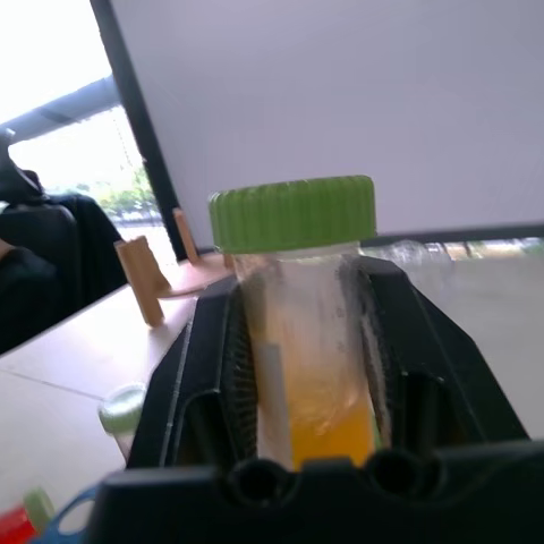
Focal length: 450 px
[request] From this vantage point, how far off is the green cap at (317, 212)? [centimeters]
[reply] 7.9 cm
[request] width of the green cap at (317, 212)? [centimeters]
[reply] 1.2 cm
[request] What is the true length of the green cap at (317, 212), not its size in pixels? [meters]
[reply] 0.031 m
